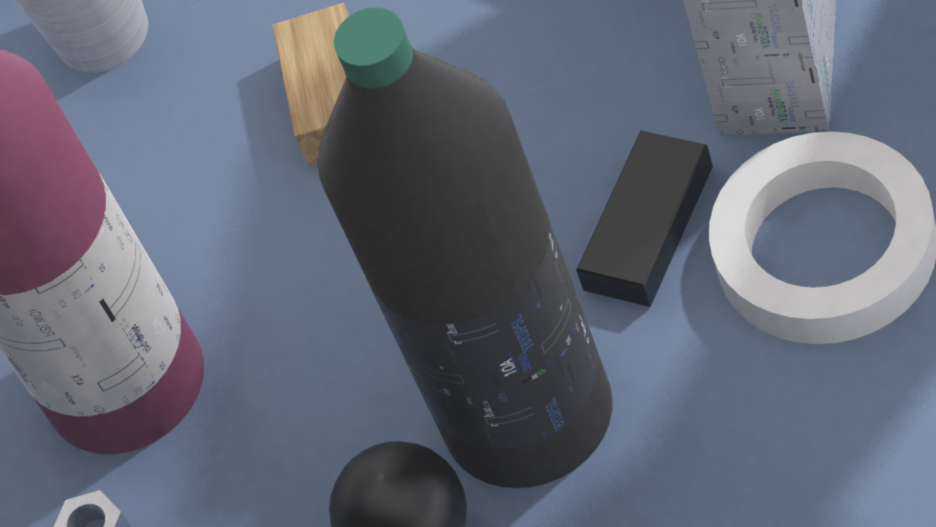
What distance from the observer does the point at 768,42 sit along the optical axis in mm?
1407

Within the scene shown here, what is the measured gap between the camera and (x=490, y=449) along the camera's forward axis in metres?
1.36

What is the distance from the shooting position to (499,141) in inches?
47.62

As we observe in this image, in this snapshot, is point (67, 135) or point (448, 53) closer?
point (67, 135)

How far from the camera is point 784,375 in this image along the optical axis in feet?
4.57

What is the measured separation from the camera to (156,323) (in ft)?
4.63

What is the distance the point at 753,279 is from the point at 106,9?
0.41 m

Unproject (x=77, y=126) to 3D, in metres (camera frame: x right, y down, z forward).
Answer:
(-0.220, -0.077, 1.587)

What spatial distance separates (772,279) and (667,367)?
0.07 m

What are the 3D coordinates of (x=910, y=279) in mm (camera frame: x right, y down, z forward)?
(217, 8, 1382)

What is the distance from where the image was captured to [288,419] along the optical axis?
1446 millimetres

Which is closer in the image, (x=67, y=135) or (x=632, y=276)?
(x=67, y=135)

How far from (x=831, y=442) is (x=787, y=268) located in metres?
0.10

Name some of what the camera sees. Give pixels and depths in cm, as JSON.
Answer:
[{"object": "block", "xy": [645, 218], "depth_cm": 143.7}]

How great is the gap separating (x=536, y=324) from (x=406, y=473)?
104 mm

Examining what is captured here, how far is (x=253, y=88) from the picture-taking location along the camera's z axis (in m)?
1.57

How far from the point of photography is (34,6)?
1548 mm

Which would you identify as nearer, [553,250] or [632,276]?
[553,250]
